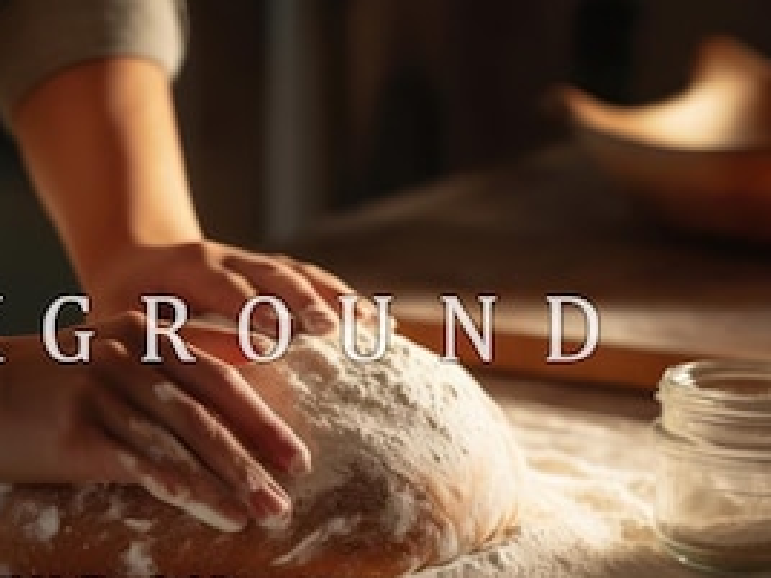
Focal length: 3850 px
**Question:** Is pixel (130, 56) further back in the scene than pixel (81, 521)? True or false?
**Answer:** True

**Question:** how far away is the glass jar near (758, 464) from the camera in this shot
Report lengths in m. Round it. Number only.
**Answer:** 1.7

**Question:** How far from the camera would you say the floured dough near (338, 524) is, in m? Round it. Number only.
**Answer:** 1.6

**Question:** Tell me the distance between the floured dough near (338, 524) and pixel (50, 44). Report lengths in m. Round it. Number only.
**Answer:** 0.4

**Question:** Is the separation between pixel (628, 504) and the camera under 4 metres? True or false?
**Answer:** True

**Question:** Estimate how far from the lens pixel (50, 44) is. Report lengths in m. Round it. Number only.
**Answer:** 1.9

